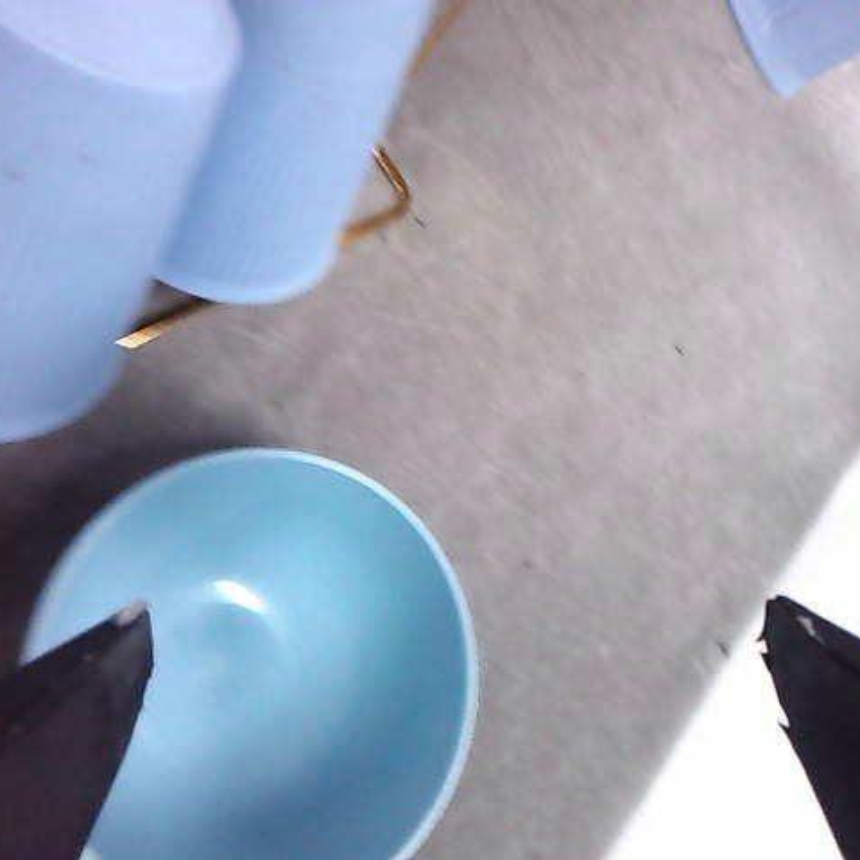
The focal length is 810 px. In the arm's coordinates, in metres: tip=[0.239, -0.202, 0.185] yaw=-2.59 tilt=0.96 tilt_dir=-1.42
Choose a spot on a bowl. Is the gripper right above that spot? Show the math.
Bowl: at (305, 730)
Where the gripper would land: (211, 749)
Gap right in the image ≈ 0.026 m
Gap up in the image ≈ 0.006 m
Image right, in the arm's axes = (cos(yaw), sin(yaw)) = (cos(-2.59), sin(-2.59)) = (-0.852, -0.524)
Image up, in the arm's axes = (-sin(yaw), cos(yaw)) = (0.524, -0.852)
Move = gap right × image right + gap up × image up = 0.026 × (-0.852, -0.524) + 0.006 × (0.524, -0.852) = (-0.019, -0.019) m
New position = tip + move = (0.239, -0.202) + (-0.019, -0.019) = (0.220, -0.221) m
Length of the move = √((-0.019)² + (-0.019)²) = 0.027 m
Lined up (within 0.02 m)? 0.027 ≥ 0.02, so no
